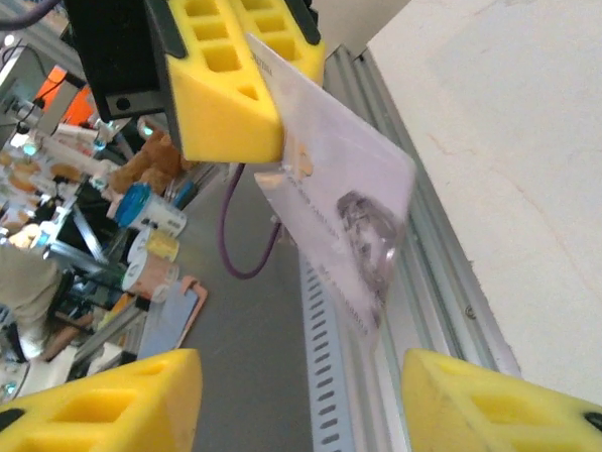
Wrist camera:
Give an estimate of the distance between point (457, 268) and the greyish card at (344, 217).
(a) 22.3 centimeters
(b) 44.4 centimeters

a

Taking depth into account, what's the distance between point (398, 288) and point (301, 353)?
(a) 11.3 centimeters
(b) 20.2 centimeters

a

Does the greyish card at (344, 217) or point (398, 288) sit farther from the camera?
(a) the greyish card at (344, 217)
(b) point (398, 288)

b

Of the two, point (520, 52) and point (486, 326), which one is farther back?
(a) point (486, 326)
(b) point (520, 52)

b

